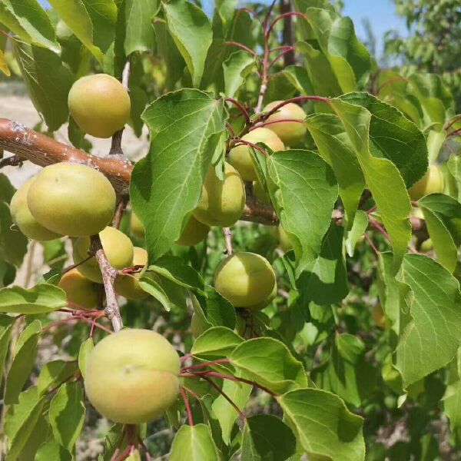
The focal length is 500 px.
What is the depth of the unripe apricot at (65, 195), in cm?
24.4
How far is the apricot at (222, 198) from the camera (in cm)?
27.3
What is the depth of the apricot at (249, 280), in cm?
30.8
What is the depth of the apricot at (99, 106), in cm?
30.9
